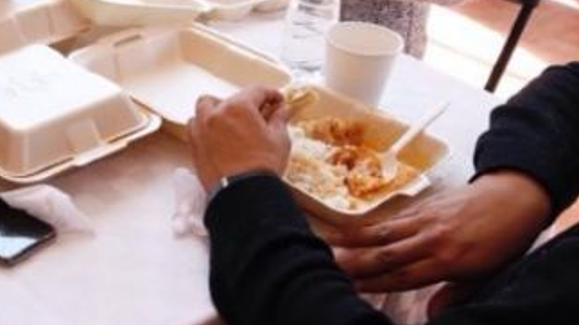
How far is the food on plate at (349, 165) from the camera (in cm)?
112.1
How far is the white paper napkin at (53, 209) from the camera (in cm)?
99.2
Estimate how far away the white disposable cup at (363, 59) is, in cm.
123.2
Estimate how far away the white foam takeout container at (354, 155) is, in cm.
114.7
